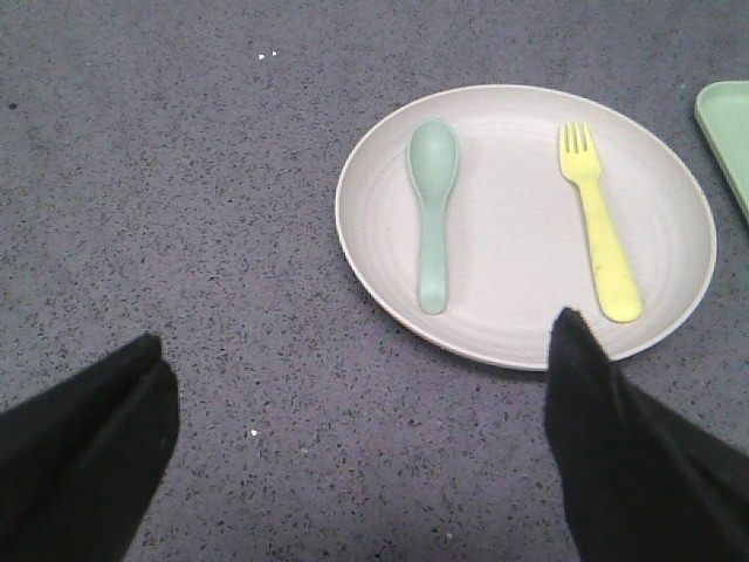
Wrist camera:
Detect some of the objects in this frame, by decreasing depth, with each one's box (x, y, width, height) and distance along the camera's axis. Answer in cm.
- green spoon: [407, 119, 52, 195], 39.7 cm
- white plate: [336, 85, 380, 285], 36.7 cm
- yellow fork: [558, 123, 85, 199], 33.1 cm

